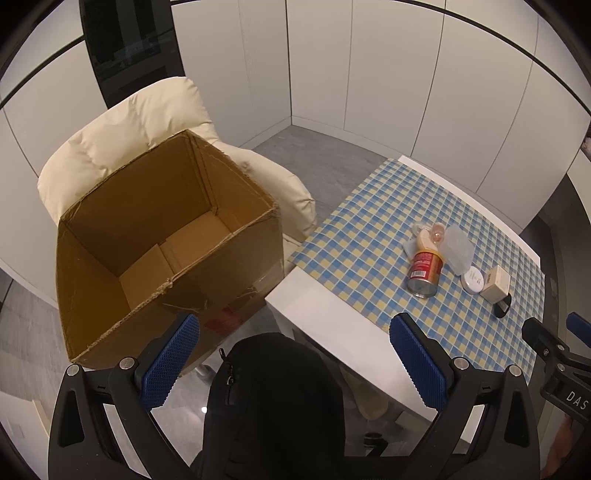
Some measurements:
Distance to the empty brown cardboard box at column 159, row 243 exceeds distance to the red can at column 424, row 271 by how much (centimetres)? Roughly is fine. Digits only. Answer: 14
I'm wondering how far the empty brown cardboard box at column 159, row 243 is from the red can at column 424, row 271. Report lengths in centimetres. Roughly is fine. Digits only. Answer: 53
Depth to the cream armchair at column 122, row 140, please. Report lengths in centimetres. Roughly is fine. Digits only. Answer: 40
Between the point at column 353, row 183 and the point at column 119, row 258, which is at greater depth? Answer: point at column 353, row 183
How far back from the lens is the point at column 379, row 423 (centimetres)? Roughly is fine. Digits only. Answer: 57
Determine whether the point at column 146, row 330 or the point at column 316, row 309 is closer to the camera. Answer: point at column 146, row 330
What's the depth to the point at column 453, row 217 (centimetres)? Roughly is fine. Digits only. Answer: 44
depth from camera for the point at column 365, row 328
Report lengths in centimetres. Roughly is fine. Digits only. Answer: 32
